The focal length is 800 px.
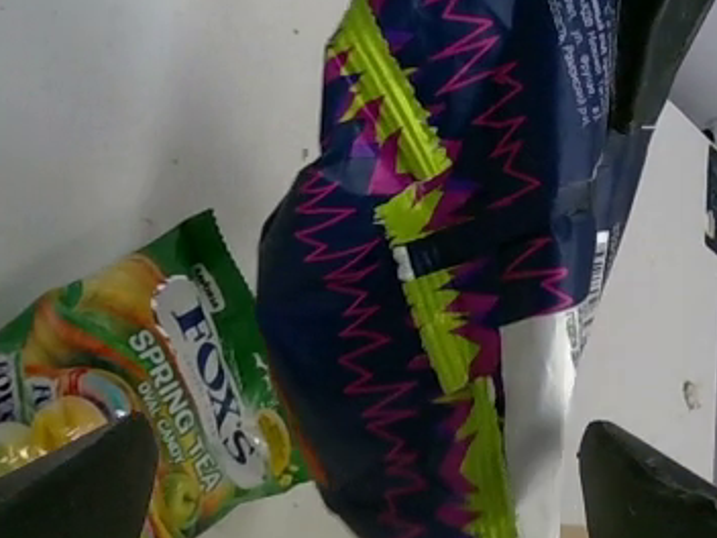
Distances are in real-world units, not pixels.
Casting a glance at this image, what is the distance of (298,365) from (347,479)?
26 mm

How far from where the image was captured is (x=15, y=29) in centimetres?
35.0

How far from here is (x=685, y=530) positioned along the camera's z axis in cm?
9.3

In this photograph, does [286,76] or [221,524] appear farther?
[286,76]

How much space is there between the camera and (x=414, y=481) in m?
0.15

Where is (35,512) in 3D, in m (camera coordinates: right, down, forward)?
(-0.042, 0.032, 0.102)

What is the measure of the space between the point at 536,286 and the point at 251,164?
0.30 metres

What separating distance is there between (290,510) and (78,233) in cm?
16.6

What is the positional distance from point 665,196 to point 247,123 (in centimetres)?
44.3

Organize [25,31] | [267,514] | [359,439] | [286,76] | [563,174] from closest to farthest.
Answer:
[563,174] < [359,439] < [25,31] < [267,514] < [286,76]

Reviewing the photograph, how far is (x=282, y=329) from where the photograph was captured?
161 millimetres

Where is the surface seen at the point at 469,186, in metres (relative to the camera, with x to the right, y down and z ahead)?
(0.020, -0.014, 0.143)

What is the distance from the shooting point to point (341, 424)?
0.16m

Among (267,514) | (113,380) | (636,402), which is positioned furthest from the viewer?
(636,402)

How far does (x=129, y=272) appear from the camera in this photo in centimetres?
33.1

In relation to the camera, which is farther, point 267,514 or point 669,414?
point 669,414

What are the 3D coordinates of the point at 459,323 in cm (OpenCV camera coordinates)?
(1.8, 1.0, 14.5)

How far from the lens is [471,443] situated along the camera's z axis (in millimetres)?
146

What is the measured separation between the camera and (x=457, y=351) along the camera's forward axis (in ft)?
0.48

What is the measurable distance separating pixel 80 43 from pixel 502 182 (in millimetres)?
284

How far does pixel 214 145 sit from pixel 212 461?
159 millimetres

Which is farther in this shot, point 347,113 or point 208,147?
point 208,147

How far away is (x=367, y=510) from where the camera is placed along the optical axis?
6.31 inches
